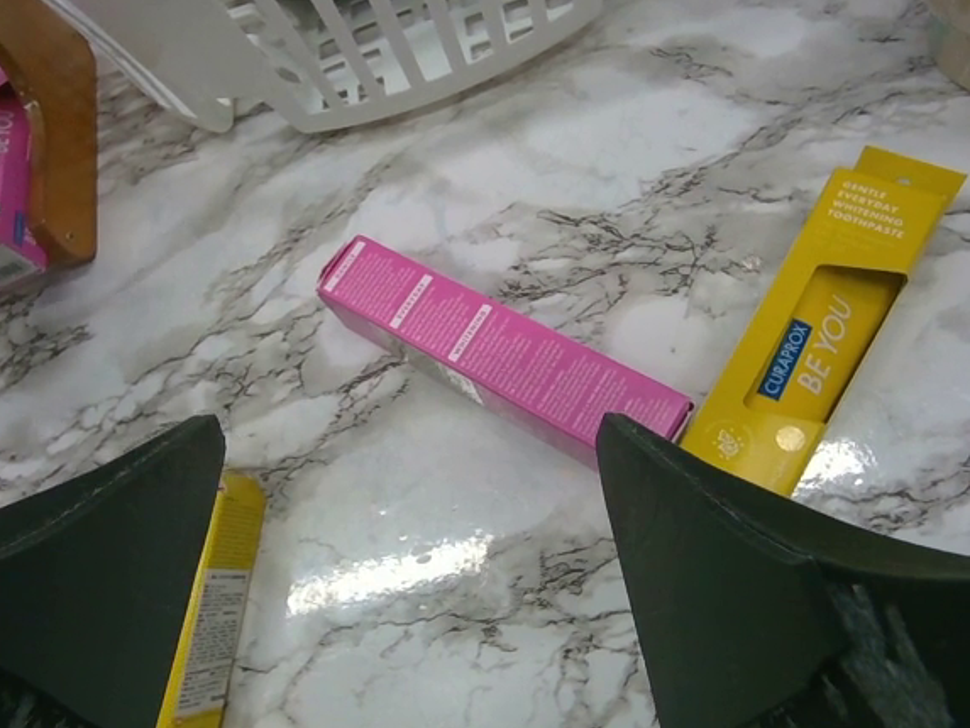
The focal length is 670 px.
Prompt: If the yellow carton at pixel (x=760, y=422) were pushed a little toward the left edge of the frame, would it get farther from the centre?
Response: no

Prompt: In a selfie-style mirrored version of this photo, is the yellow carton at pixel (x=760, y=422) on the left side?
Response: yes

